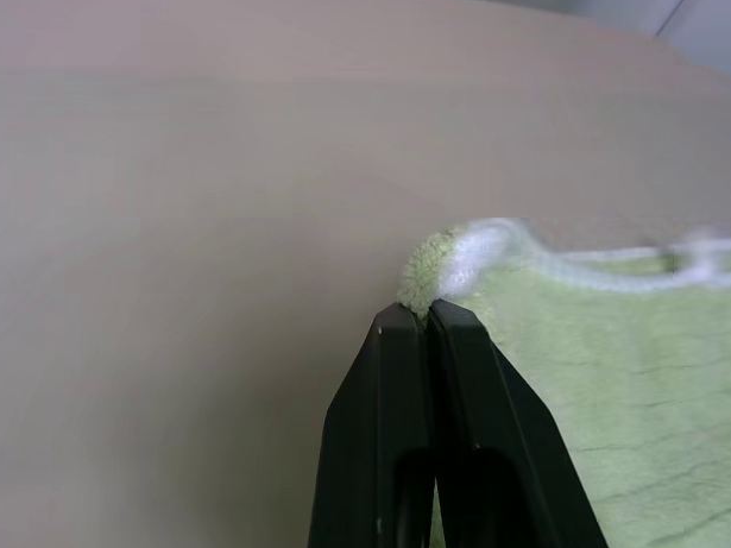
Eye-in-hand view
1. Along the viewing direction, how far away is point <644, 523>? Round it.
12 cm.
2. Is distance camera to point <660, 445> smaller than 9.1 cm? (Y/N)
N.
3. Please give distance of point <660, 445> from point <492, 422>. Round it.
10 cm.
